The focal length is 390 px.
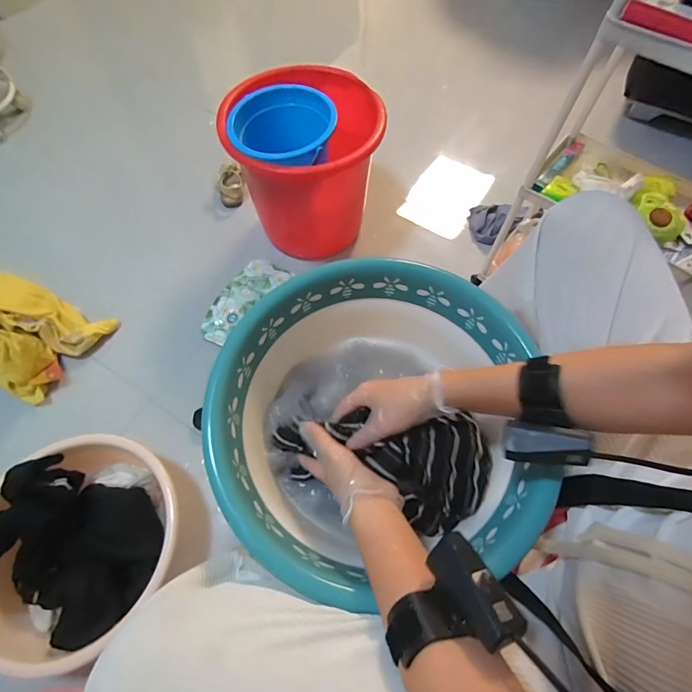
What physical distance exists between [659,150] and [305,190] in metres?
1.260

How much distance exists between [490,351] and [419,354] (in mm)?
110

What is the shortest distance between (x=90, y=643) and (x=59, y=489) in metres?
0.221

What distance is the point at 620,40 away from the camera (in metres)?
0.469

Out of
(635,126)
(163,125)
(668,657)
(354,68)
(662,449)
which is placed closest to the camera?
(668,657)

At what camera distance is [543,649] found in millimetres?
321

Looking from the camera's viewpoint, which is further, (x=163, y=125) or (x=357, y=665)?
(x=163, y=125)

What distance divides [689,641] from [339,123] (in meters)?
1.036

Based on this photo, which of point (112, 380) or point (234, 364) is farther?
point (112, 380)

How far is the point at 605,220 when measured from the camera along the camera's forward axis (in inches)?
18.15

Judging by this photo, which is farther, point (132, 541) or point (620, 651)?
point (132, 541)

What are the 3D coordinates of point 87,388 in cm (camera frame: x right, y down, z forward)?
(-54.0, 8.9, 82.2)

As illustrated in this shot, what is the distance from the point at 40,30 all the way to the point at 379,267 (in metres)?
1.968

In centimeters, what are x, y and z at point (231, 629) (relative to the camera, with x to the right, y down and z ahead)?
(-8.4, 20.8, 28.9)

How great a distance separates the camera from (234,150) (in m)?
0.732

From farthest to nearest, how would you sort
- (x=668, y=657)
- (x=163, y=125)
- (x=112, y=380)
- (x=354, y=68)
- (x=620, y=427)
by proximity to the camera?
(x=354, y=68) → (x=163, y=125) → (x=112, y=380) → (x=620, y=427) → (x=668, y=657)

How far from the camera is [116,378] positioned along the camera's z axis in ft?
2.723

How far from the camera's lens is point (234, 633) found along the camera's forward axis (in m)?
0.286

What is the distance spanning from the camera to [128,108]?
148.5 centimetres

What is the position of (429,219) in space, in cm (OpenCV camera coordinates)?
(44.0, -66.4, 207.2)

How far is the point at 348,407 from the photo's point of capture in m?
0.453

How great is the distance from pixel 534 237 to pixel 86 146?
5.586 ft

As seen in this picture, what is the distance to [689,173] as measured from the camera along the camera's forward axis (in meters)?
1.299
